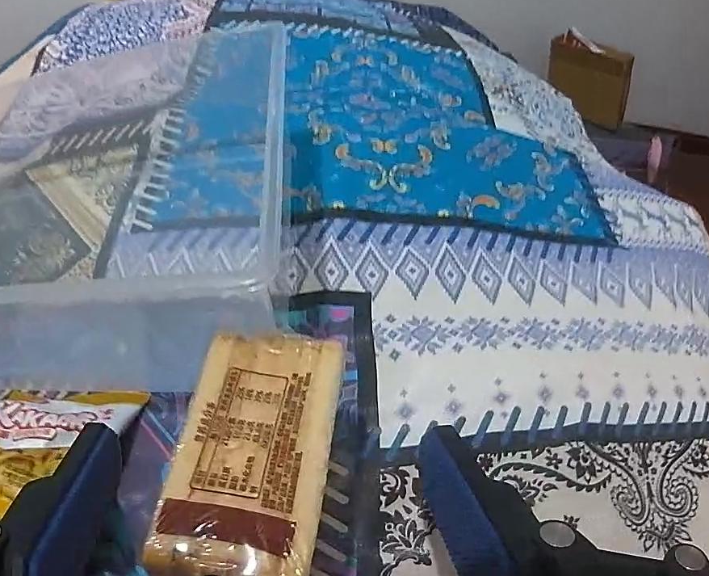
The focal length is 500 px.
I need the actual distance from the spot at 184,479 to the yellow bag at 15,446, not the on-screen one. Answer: Estimated: 72 millimetres.
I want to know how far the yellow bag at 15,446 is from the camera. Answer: Depth: 128 millimetres.
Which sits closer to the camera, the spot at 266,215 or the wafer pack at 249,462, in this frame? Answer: Looks like the wafer pack at 249,462.
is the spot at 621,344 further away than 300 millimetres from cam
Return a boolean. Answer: False
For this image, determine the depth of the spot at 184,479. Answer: Depth: 105 millimetres.
